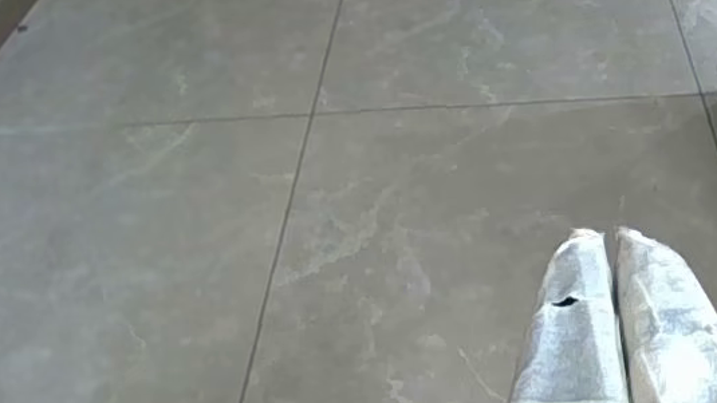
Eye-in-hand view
In three-dimensional space, how far apart are point (247,86) and point (361,119)? Tell me briefly.
Answer: Somewhere around 0.7 feet.
I'd like to know the distance between point (314,305) and point (233,292). Tell me briefly.
Answer: Looks like 0.4 feet.
depth of point (247,86)
Answer in a sentence.
Answer: It's 5.0 feet away.
